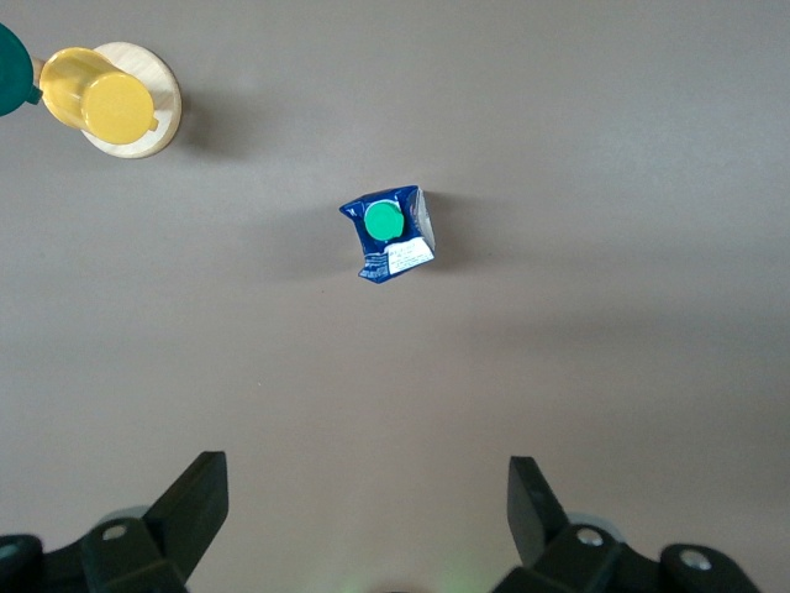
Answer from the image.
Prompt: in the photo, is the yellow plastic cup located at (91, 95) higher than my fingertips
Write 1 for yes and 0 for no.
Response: 1

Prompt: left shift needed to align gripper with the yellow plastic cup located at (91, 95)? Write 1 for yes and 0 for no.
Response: 1

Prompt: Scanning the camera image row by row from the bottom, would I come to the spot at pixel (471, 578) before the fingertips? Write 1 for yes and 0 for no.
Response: 1

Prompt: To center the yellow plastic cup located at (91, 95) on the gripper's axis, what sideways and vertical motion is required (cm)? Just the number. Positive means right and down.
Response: [-26.0, -22.0]

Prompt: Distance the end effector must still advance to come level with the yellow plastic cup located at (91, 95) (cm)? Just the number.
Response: 27.3

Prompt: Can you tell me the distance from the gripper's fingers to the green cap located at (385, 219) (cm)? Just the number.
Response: 25.8

